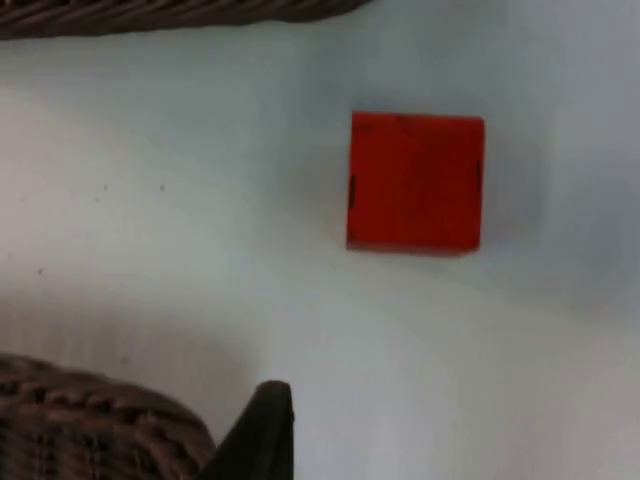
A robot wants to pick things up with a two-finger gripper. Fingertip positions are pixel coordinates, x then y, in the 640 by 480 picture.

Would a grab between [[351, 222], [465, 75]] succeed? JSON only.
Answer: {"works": false, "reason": "finger_hits_object"}

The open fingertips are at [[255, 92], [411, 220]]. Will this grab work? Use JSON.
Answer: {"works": false, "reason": "finger_hits_object"}

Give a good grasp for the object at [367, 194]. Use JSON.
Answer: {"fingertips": [[322, 188], [495, 197]]}

